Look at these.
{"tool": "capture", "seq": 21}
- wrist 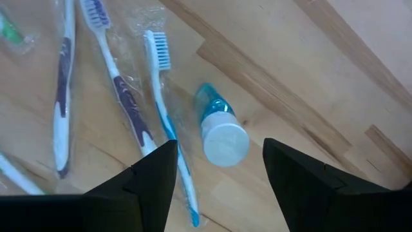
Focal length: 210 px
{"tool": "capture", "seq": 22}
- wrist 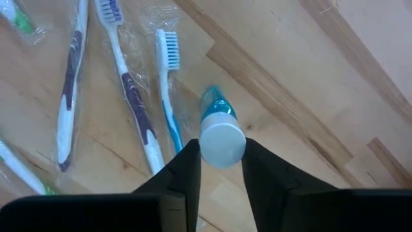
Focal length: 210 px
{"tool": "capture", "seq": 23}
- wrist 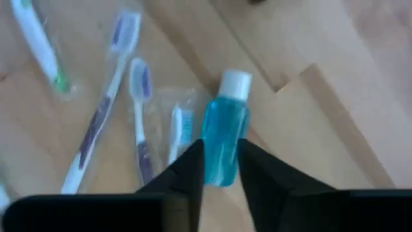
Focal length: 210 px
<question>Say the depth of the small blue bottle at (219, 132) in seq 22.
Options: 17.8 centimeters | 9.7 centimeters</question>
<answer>9.7 centimeters</answer>
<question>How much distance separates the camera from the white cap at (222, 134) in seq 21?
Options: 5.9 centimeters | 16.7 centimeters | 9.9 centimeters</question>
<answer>9.9 centimeters</answer>
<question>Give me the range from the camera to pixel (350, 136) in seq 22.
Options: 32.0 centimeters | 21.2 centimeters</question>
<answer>21.2 centimeters</answer>
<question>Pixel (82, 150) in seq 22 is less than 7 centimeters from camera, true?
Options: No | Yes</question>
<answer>No</answer>
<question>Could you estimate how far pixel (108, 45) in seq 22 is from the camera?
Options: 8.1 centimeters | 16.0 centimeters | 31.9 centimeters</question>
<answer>16.0 centimeters</answer>
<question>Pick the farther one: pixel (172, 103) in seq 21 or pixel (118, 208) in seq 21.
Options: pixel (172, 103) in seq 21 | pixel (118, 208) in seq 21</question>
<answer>pixel (172, 103) in seq 21</answer>
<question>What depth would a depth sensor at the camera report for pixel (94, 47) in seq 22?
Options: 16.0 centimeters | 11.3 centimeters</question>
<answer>16.0 centimeters</answer>
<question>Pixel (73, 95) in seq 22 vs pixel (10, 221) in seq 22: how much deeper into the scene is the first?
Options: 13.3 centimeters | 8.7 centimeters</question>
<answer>13.3 centimeters</answer>
